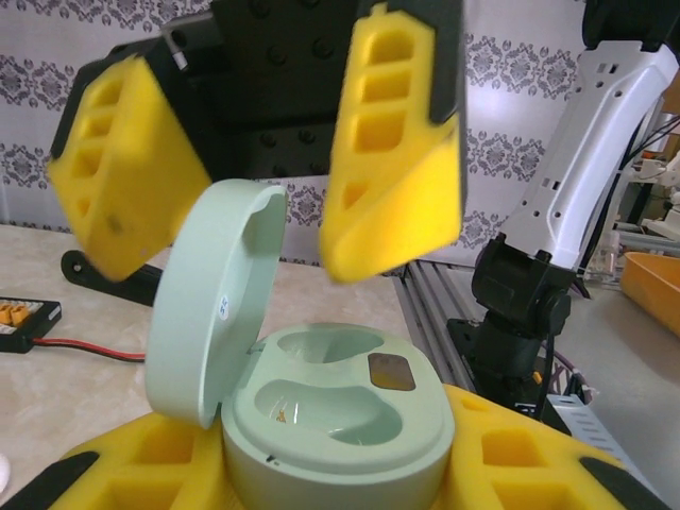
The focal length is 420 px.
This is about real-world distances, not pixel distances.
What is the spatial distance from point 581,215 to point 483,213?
1.172 ft

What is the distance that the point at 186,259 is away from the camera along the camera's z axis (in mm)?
68

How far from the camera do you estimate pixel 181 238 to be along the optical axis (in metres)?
0.069

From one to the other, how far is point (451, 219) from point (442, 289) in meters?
0.579

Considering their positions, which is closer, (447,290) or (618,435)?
(618,435)

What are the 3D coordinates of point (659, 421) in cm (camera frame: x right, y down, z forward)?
(34.1, 17.0, 43.2)

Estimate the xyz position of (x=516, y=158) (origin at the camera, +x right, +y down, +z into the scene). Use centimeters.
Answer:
(30.7, -16.6, 69.4)

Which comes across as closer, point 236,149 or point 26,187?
point 236,149

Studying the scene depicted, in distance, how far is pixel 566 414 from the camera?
417mm

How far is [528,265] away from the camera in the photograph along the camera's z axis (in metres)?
0.385

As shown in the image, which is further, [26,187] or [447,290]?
[26,187]

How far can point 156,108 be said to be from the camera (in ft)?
0.420

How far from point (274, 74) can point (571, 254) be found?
1.117 ft

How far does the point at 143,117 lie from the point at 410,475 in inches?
4.61

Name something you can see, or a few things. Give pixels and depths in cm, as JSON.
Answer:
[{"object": "open green charging case", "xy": [340, 426], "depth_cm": 7.8}]

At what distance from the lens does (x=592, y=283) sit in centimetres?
77.7

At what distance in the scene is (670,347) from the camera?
1.917 feet

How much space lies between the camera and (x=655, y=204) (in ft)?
9.011
